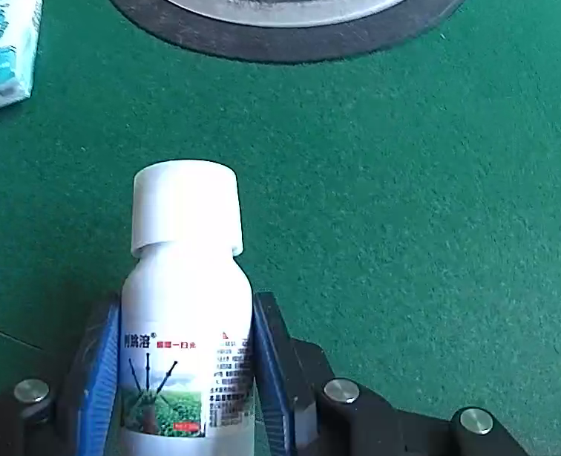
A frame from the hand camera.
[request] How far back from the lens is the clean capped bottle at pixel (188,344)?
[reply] Approximately 9.8 centimetres
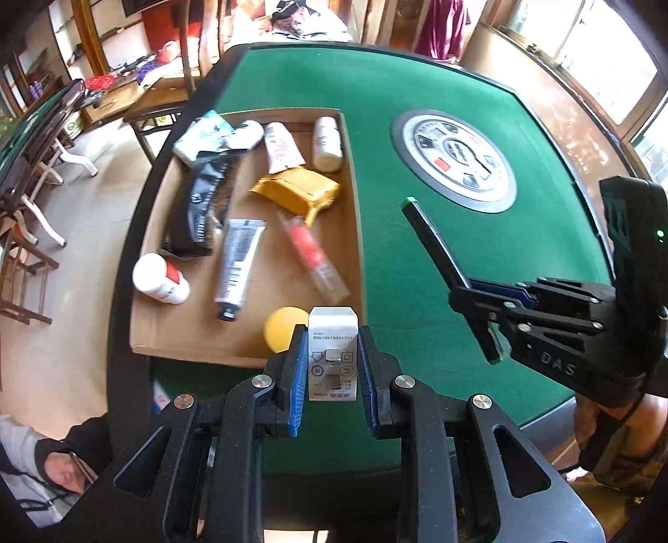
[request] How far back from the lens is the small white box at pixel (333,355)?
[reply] Approximately 11.4 centimetres
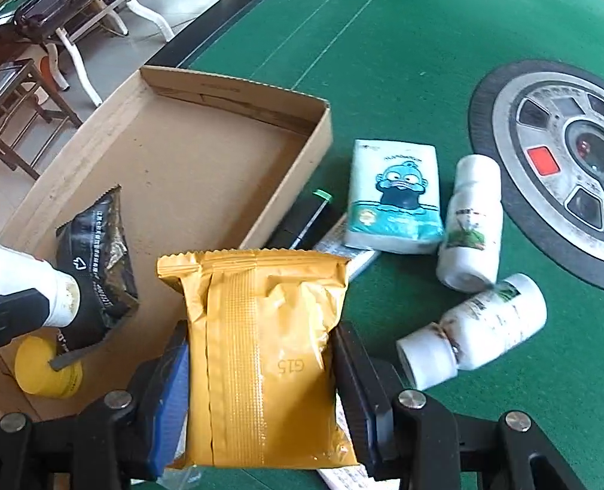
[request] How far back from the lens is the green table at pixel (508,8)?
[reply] Approximately 33.8 centimetres
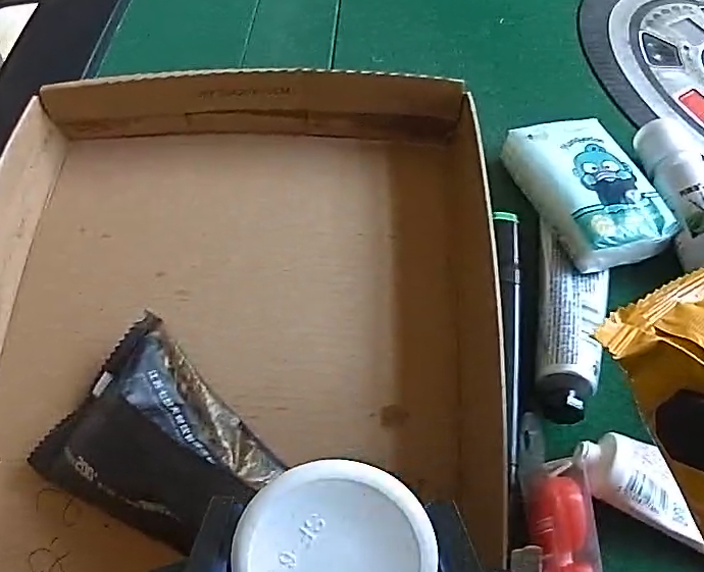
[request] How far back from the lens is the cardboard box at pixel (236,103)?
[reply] Approximately 26.7 centimetres
